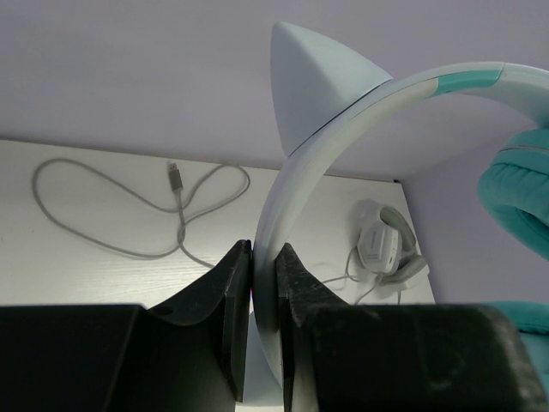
### Could you work out the distance between the point at (152, 166) and the point at (307, 91)?
A: 12.9 cm
B: 45.8 cm
C: 24.3 cm
D: 6.8 cm
B: 45.8 cm

### quick q: the point at (80, 147) under 87 cm from the cam?
A: No
B: Yes
B: Yes

### Going by depth from the camera, is the point at (306, 304) the nearer one relative to the point at (313, 138)?
A: Yes
B: No
A: Yes

### Please tell me whether the point at (184, 91) or the point at (236, 210) is farther from the camera.
A: the point at (236, 210)
B: the point at (184, 91)
A: the point at (236, 210)

### camera-to-point at (152, 166) minus camera-to-point at (307, 91)?
A: 57.3 cm
B: 40.8 cm
B: 40.8 cm

